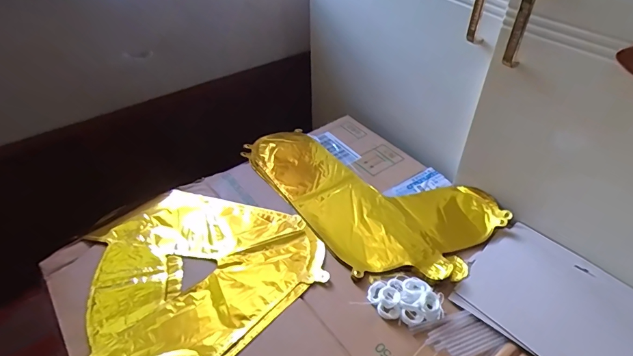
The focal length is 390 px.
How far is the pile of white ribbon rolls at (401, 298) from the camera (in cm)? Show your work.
Opposite edges: (367, 297), (443, 298)
Physical size: about 9.4 cm
Size in pixels = sqrt((443 - 367)^2 + (298 - 297)^2) = 76 px
Depth = focal length * physical size / size in pixels = 390 * 9.4 / 76 = 48.2 cm
